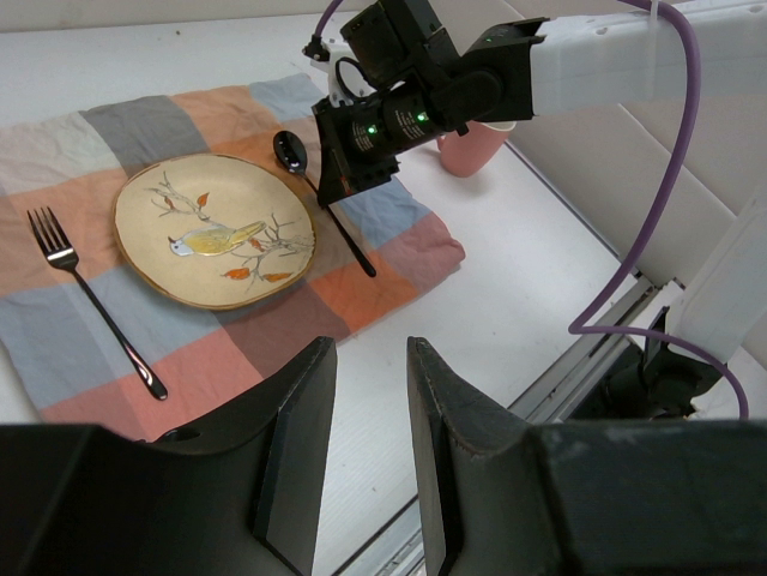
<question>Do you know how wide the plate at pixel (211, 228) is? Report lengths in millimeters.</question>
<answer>194 mm</answer>
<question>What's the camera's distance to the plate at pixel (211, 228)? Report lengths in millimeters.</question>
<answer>493 mm</answer>
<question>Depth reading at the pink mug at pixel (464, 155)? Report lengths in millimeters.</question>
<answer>675 mm</answer>
